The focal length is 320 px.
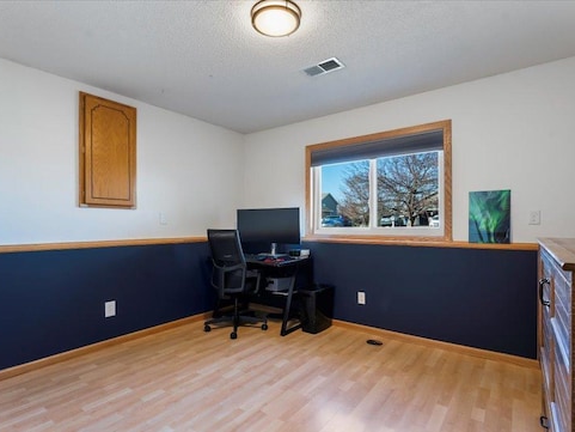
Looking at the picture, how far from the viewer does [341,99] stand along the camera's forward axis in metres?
3.18

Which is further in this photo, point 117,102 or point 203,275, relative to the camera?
point 203,275

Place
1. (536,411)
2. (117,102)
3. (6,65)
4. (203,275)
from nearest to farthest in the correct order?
(536,411)
(6,65)
(117,102)
(203,275)

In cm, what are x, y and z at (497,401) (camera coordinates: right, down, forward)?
(131, 115, 199)

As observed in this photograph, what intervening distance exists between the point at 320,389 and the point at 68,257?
2258 mm

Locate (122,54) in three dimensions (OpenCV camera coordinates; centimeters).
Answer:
(-119, -117, 232)

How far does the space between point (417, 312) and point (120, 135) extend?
3253 mm

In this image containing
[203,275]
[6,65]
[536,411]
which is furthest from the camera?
[203,275]

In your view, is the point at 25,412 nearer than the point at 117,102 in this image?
Yes

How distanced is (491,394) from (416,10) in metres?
2.41

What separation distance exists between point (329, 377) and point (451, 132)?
90.8 inches

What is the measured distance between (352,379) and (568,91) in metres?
2.64

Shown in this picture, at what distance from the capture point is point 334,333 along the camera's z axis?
3.27 meters

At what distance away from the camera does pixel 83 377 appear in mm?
2327

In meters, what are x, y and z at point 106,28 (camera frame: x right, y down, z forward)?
(-1.12, -1.17, 2.00)

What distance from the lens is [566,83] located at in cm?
236

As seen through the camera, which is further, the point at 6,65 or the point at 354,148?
the point at 354,148

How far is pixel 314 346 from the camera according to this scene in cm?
291

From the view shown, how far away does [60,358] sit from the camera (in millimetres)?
2572

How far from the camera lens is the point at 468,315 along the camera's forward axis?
2.71 meters

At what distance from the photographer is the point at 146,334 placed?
3.18 m

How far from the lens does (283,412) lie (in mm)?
1893

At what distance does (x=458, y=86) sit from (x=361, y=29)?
1.32 meters
